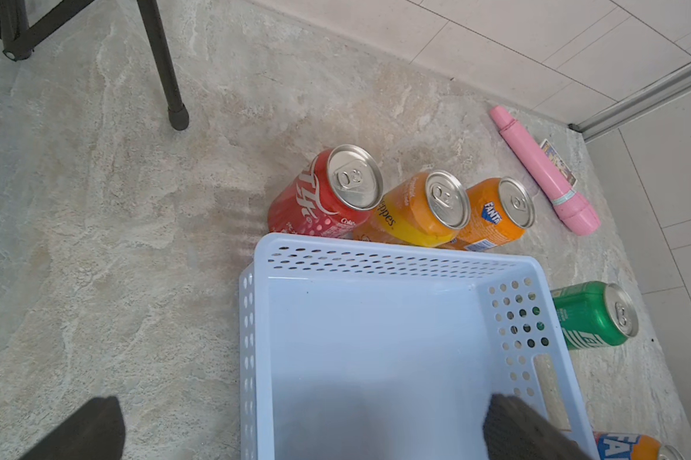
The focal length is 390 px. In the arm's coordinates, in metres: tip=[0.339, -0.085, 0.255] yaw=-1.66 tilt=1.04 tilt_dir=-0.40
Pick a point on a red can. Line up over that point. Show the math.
Red can: at (332, 196)
Going straight down, the gripper lands at: (150, 413)
Error right in the image ≈ 0.090 m
Error up in the image ≈ 0.134 m
Image right, in the arm's axes = (cos(yaw), sin(yaw)) = (cos(-1.66), sin(-1.66)) = (-0.089, -0.996)
Image up, in the arm's axes = (-sin(yaw), cos(yaw)) = (0.996, -0.089)
Move = error right · image right + error up · image up = 0.090 · (-0.089, -0.996) + 0.134 · (0.996, -0.089) = (0.125, -0.102) m
Target = tip + move = (0.339, -0.085) + (0.125, -0.102) = (0.464, -0.187) m
Length of the move = √(0.125² + (-0.102)²) = 0.161 m
Already lined up (within 0.02 m)? 0.161 ≥ 0.02, so no
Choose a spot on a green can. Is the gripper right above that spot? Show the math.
Green can: at (594, 306)
Going straight down, the gripper lands at: (150, 413)
Error right in the image ≈ 0.405 m
Error up in the image ≈ 0.089 m
Image right, in the arm's axes = (cos(yaw), sin(yaw)) = (cos(-1.66), sin(-1.66)) = (-0.089, -0.996)
Image up, in the arm's axes = (-sin(yaw), cos(yaw)) = (0.996, -0.089)
Move = error right · image right + error up · image up = 0.405 · (-0.089, -0.996) + 0.089 · (0.996, -0.089) = (0.053, -0.411) m
Target = tip + move = (0.339, -0.085) + (0.053, -0.411) = (0.392, -0.496) m
Length of the move = √(0.053² + (-0.411)²) = 0.414 m
Lined up (within 0.02 m)? 0.414 ≥ 0.02, so no
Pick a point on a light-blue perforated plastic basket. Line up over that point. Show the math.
Light-blue perforated plastic basket: at (387, 336)
Going straight down, the gripper lands at: (150, 413)
Error right in the image ≈ 0.215 m
Error up in the image ≈ 0.063 m
Image right, in the arm's axes = (cos(yaw), sin(yaw)) = (cos(-1.66), sin(-1.66)) = (-0.089, -0.996)
Image up, in the arm's axes = (-sin(yaw), cos(yaw)) = (0.996, -0.089)
Move = error right · image right + error up · image up = 0.215 · (-0.089, -0.996) + 0.063 · (0.996, -0.089) = (0.044, -0.220) m
Target = tip + move = (0.339, -0.085) + (0.044, -0.220) = (0.383, -0.305) m
Length of the move = √(0.044² + (-0.220)²) = 0.224 m
Already lined up (within 0.02 m)? 0.224 ≥ 0.02, so no
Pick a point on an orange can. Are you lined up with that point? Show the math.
Orange can: at (422, 214)
Going straight down, the gripper lands at: (150, 413)
Error right in the image ≈ 0.181 m
Error up in the image ≈ 0.140 m
Image right, in the arm's axes = (cos(yaw), sin(yaw)) = (cos(-1.66), sin(-1.66)) = (-0.089, -0.996)
Image up, in the arm's axes = (-sin(yaw), cos(yaw)) = (0.996, -0.089)
Move = error right · image right + error up · image up = 0.181 · (-0.089, -0.996) + 0.140 · (0.996, -0.089) = (0.123, -0.193) m
Target = tip + move = (0.339, -0.085) + (0.123, -0.193) = (0.462, -0.278) m
Length of the move = √(0.123² + (-0.193)²) = 0.229 m
Lined up (within 0.02 m)? 0.229 ≥ 0.02, so no
